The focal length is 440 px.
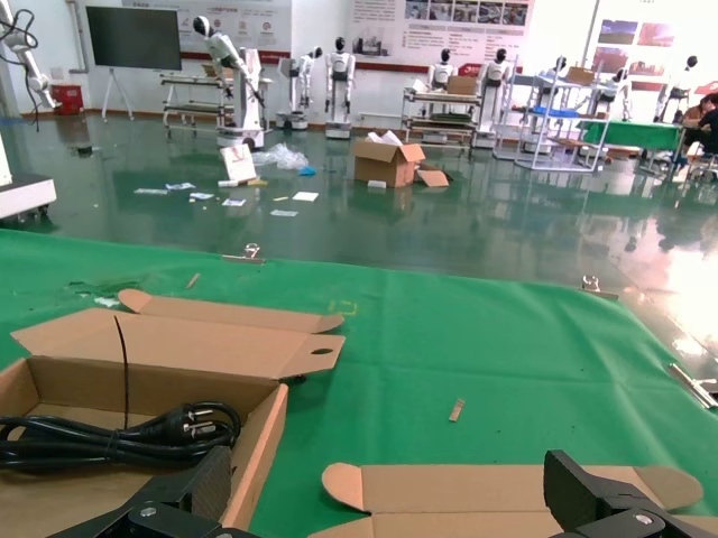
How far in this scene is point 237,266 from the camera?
0.743m

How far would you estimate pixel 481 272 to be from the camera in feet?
8.563

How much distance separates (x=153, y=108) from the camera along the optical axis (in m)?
5.859

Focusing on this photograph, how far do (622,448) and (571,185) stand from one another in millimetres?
4498

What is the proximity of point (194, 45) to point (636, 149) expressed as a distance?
18.733ft

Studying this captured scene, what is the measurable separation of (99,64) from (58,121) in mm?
899

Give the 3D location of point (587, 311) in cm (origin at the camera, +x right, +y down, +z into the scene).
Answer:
(33.4, 5.8, 64.6)

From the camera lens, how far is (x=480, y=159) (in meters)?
5.204

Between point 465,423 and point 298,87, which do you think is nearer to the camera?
point 465,423

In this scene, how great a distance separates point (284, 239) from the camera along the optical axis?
9.651 ft

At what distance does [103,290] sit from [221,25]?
5.840 meters

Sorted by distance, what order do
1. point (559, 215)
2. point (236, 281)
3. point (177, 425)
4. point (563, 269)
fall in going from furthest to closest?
point (559, 215)
point (563, 269)
point (236, 281)
point (177, 425)

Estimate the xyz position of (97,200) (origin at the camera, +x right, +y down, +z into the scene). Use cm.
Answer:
(-202.0, -55.0, 333.1)

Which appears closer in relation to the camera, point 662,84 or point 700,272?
point 700,272

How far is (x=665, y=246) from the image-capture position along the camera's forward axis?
3.160 m

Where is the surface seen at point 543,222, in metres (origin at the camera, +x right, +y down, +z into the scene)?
(1.428, -0.388, 3.436)

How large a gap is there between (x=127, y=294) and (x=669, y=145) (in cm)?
540.7

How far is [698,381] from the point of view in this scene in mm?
501

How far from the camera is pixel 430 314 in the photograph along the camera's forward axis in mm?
623

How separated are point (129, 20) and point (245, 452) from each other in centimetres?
659.4

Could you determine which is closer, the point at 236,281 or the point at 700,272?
the point at 236,281

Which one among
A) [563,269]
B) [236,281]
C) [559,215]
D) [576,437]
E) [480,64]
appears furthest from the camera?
[480,64]

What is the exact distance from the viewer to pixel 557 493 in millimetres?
137
